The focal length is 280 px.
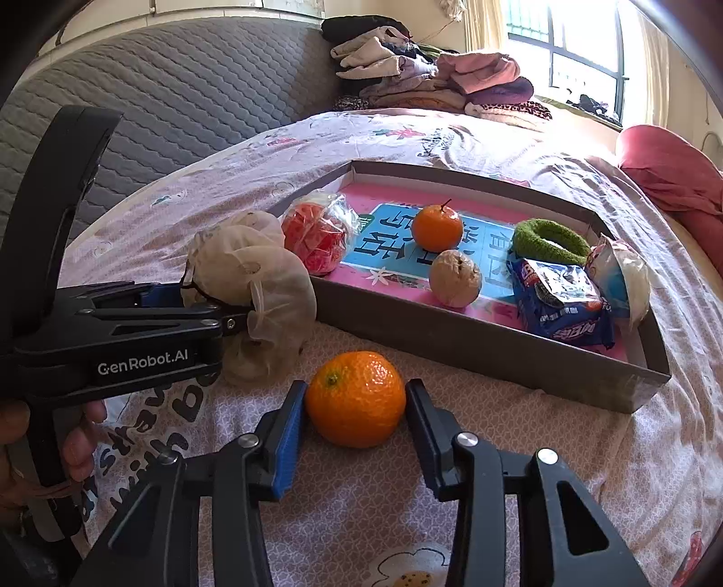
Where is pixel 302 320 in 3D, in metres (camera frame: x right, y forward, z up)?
(-0.027, 0.130, -0.002)

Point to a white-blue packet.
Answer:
[622, 276]

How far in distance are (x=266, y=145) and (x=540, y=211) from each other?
56.1 cm

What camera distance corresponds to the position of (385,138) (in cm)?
47.0

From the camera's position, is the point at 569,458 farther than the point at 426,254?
No

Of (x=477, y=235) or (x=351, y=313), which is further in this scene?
(x=477, y=235)

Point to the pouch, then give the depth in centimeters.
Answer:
[253,276], 11.3 centimeters

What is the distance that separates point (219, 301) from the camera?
0.383ft

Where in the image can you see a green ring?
(549, 237)

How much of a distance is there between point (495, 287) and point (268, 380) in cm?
15.1

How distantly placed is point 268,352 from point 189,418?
60 millimetres

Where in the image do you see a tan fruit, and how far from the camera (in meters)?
(454, 279), 0.143 meters

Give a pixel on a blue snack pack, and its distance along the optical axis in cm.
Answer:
(561, 303), 11.7 cm

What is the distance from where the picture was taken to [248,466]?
66 mm

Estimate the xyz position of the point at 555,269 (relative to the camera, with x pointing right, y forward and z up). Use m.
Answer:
(0.123, 0.141, 0.029)

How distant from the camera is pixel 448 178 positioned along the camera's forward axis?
0.27 meters

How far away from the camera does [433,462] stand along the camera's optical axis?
0.07 meters

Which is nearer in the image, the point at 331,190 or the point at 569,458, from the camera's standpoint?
the point at 569,458

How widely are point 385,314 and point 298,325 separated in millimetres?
42

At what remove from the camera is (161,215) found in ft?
1.03

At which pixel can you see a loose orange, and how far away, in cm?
(356, 398), 9.6 cm

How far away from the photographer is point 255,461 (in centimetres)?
7.0

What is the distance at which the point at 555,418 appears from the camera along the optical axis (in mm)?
105
